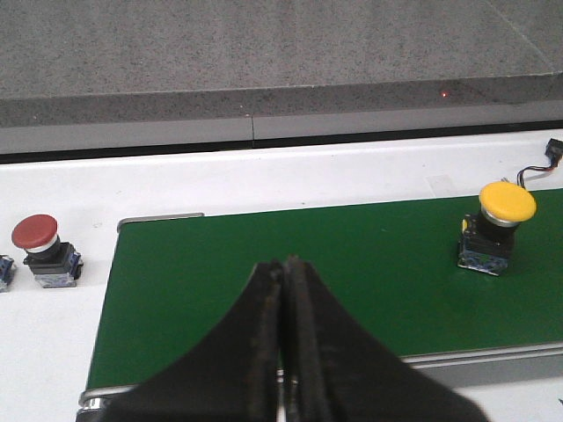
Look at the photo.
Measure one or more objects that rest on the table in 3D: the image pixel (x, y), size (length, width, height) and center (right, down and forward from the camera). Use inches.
- red-topped black device: [54, 263], [1.5, 1.2, 2.9], [-8.6, 1.7, 16.4] in

